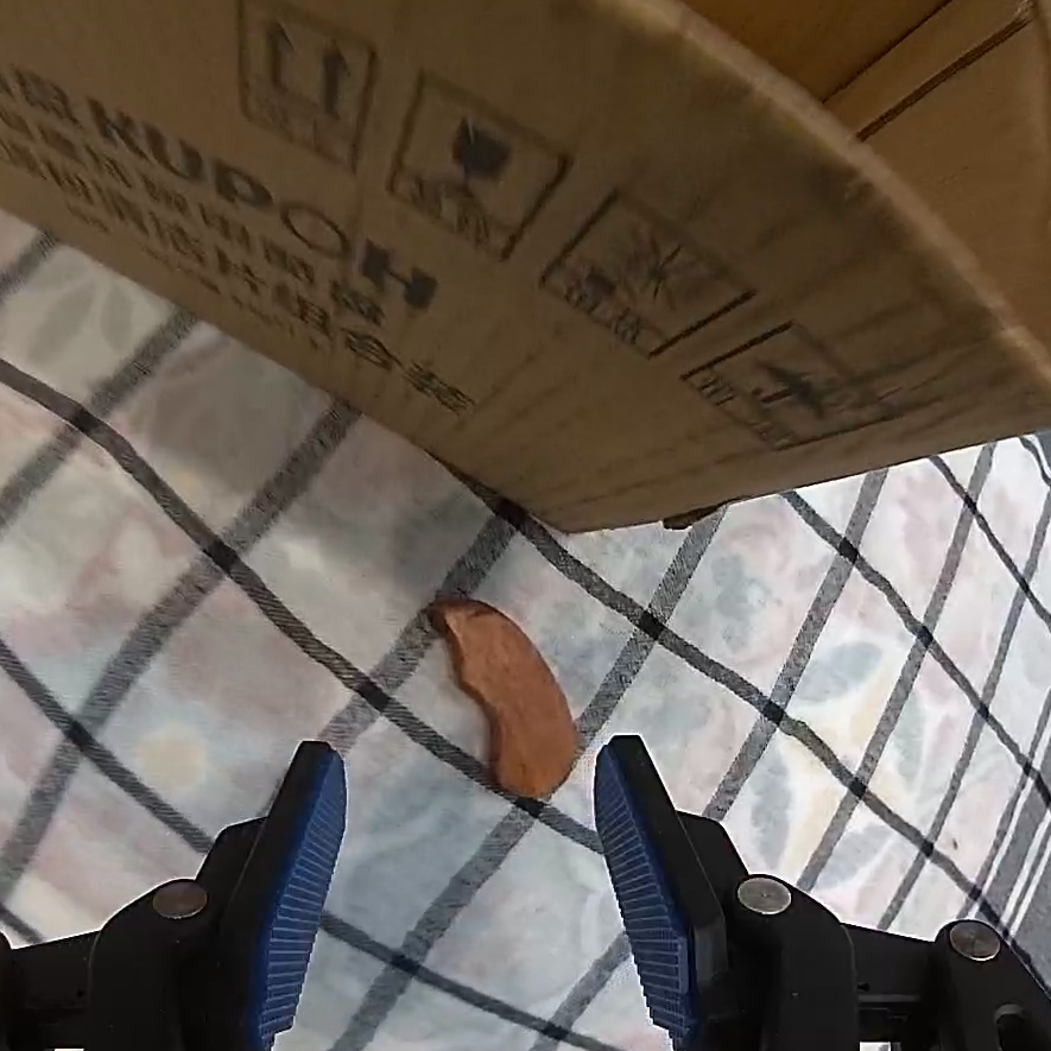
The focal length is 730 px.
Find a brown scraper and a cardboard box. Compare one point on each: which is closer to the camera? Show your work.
Brown scraper: at (504, 672), depth ≈ 17.8 cm
Cardboard box: at (635, 125), depth ≈ 5.1 cm
Compare the depths: 5.1 < 17.8
Closer to the camera: cardboard box
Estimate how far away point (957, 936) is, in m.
0.064
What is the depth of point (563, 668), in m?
0.193
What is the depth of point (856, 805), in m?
0.217
